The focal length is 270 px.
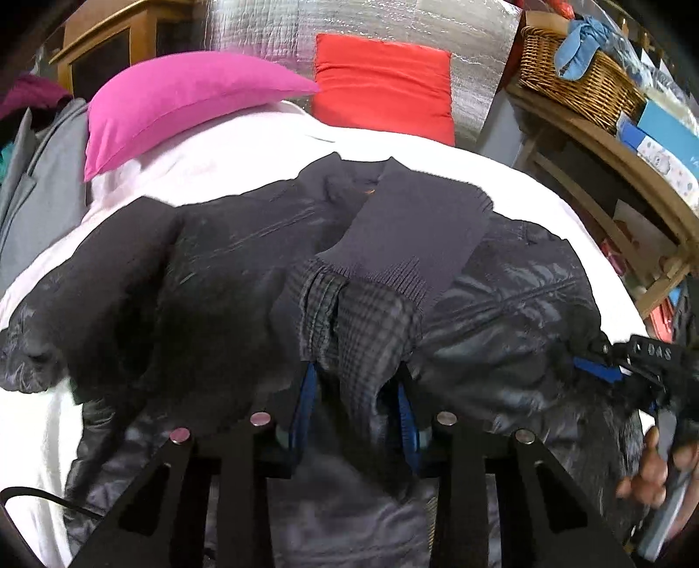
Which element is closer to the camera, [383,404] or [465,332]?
[383,404]

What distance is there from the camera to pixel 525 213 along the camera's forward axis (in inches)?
14.86

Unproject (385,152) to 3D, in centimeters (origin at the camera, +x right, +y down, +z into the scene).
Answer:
(6.4, -26.1, 42.2)

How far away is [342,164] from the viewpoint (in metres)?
0.32

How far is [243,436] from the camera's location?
6.7 cm

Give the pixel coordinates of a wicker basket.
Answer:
[598, 94]

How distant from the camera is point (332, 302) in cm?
11.8

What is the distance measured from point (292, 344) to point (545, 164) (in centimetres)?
109.5

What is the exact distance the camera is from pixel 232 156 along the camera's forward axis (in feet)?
1.17

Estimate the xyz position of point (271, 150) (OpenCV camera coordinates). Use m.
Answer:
(-0.127, -0.245, 0.378)

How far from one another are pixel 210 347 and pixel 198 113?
35.6cm

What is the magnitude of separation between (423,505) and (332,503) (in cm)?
5.0

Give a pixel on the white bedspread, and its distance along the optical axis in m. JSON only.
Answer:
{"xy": [245, 148], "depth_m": 0.360}

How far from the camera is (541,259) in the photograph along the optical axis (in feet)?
0.76

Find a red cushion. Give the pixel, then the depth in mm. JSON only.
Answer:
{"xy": [385, 88], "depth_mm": 526}

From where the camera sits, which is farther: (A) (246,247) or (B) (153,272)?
(A) (246,247)

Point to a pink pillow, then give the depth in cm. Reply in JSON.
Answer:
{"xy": [183, 104], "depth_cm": 24.3}

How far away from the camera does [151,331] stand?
0.16 m

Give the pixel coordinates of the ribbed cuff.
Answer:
(419, 236)

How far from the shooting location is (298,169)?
36.2 cm

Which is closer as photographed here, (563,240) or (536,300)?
(536,300)

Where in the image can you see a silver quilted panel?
(385, 22)

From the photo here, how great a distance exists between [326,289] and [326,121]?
58.7 centimetres
